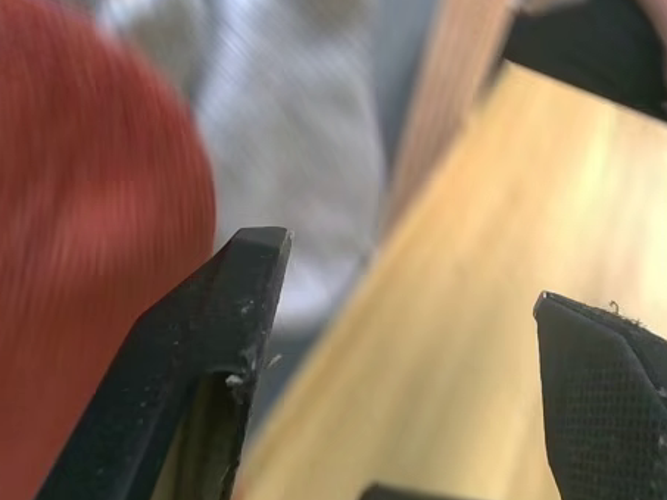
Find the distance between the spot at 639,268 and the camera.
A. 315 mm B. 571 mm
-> A
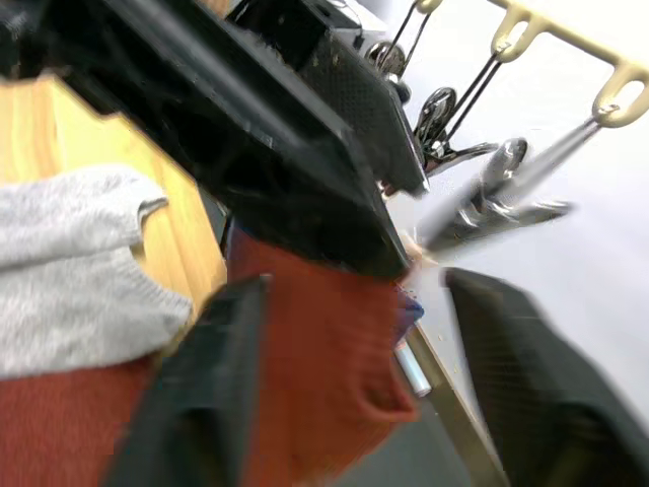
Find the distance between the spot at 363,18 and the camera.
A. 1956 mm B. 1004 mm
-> B
